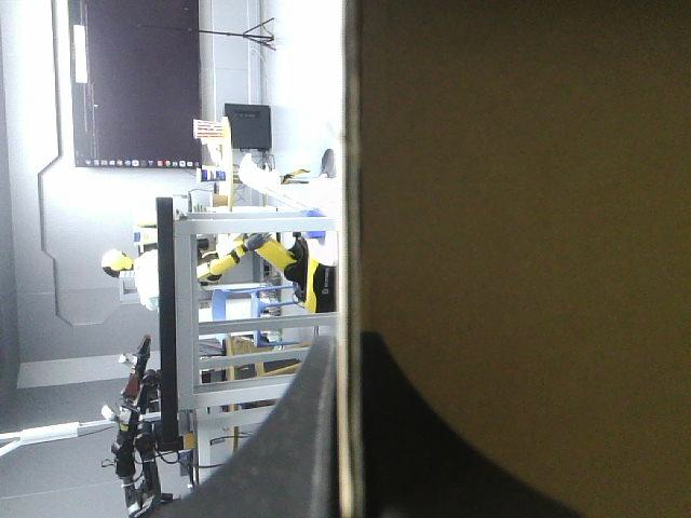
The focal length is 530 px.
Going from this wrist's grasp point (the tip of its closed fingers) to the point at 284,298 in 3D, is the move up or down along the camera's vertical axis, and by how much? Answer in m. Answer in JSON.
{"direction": "down", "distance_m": 0.487}

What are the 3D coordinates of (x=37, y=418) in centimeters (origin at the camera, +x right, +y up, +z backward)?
(-256.8, -157.5, -456.2)

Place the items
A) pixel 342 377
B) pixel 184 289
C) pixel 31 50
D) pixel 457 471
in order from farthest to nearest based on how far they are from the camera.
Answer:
pixel 31 50 → pixel 184 289 → pixel 342 377 → pixel 457 471

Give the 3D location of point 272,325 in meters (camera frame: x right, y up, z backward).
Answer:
(-0.334, -0.454, -2.600)

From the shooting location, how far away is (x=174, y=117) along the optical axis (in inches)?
202.78

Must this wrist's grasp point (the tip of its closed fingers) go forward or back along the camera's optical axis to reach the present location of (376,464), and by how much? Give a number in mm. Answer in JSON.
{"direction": "back", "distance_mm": 50}

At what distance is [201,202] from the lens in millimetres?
4611

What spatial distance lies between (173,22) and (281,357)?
3.776m

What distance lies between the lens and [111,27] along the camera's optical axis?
4.916 m

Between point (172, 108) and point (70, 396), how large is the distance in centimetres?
281.6

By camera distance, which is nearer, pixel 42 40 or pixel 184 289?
pixel 184 289

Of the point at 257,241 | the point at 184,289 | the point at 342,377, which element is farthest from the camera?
the point at 257,241

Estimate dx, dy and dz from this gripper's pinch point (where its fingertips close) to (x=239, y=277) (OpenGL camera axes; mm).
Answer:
(-877, -360, -4460)

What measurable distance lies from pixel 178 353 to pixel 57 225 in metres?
3.918

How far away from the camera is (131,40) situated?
497.6 cm

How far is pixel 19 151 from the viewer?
4.826 metres

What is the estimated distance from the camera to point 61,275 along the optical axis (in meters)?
5.014

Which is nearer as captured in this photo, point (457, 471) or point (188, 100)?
point (457, 471)

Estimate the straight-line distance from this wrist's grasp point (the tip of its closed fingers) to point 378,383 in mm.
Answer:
29

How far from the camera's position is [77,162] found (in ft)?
16.246

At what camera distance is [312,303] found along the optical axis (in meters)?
3.108

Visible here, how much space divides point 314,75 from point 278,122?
0.961m

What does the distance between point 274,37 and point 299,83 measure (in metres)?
0.868

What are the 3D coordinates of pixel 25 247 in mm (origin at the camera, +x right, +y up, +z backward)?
(-2869, -139, -4902)

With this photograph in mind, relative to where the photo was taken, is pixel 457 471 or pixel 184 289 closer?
pixel 457 471

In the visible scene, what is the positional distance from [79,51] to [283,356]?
12.305 ft

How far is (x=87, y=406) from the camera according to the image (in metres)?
4.750
